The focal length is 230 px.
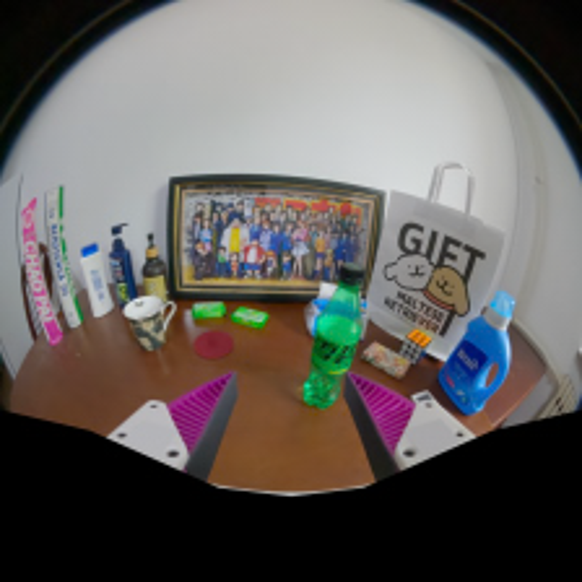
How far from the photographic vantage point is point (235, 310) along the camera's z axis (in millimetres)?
601

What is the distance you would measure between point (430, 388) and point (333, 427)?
9.40 inches

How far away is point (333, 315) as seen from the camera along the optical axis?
0.918 ft

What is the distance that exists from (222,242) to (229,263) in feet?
0.203

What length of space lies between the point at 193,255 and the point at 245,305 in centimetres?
20.4

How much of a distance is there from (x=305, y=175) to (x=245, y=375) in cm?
55.4

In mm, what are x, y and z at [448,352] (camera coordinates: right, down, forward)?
(379, 150, 438)

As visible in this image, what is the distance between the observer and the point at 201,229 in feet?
1.892

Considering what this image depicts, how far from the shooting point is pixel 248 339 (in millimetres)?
506

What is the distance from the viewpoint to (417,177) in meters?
0.644

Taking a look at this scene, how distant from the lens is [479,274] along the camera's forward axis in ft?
1.166

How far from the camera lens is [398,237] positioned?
1.622 ft

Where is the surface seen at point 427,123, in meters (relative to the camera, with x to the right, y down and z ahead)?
(0.509, -0.624, 0.543)

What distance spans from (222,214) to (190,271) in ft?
0.605

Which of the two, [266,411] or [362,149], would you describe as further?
[362,149]

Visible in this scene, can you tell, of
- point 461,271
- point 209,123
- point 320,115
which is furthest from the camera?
point 320,115

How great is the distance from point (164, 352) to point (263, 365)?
21.9cm

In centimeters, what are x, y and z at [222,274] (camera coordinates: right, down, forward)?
(-19.4, -4.5, 61.9)

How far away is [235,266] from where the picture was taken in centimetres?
61.6

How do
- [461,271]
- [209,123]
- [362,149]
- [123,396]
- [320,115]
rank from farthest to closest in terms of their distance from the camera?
[362,149] > [320,115] > [209,123] > [461,271] > [123,396]

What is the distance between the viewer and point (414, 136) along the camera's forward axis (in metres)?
0.572

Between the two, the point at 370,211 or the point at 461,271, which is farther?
the point at 370,211

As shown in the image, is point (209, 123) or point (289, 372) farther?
point (209, 123)
